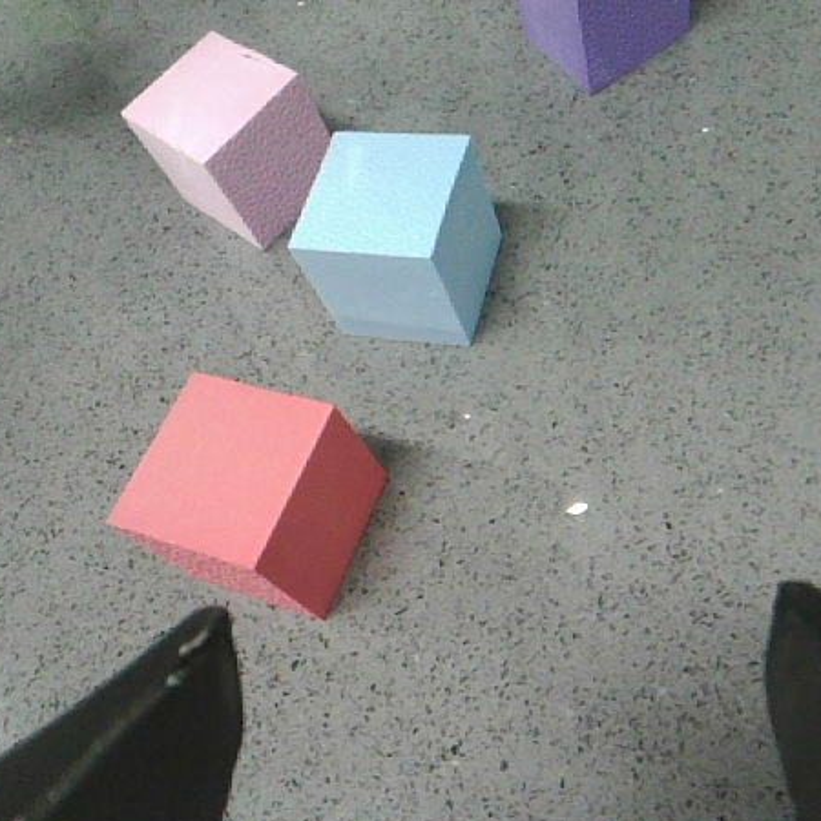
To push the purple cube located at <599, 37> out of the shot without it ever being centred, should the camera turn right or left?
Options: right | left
left
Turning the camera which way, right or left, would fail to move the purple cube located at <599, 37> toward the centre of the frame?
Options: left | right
left
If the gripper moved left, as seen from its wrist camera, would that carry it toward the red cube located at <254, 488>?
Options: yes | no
yes
